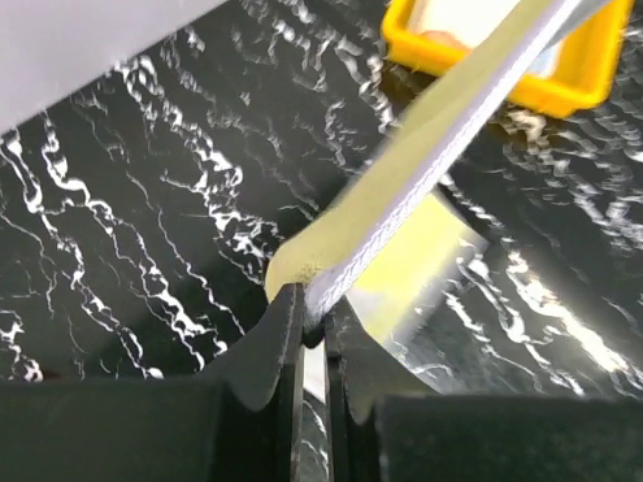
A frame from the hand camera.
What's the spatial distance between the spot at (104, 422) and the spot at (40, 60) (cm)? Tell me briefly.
The Euclidean distance from the spot at (104, 422) to the spot at (40, 60) measures 61.2 centimetres.
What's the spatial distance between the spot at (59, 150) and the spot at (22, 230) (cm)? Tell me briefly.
The Euclidean distance from the spot at (59, 150) to the spot at (22, 230) measures 9.9 centimetres.
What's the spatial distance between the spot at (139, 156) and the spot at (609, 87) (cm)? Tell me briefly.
The Euclidean distance from the spot at (139, 156) to the spot at (609, 87) measures 56.1 centimetres.
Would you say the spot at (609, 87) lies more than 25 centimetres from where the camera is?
yep
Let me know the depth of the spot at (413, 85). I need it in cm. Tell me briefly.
Measured from the camera, the spot at (413, 85) is 59.8 centimetres away.
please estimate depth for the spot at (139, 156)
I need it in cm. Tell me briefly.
The spot at (139, 156) is at a depth of 57.1 centimetres.
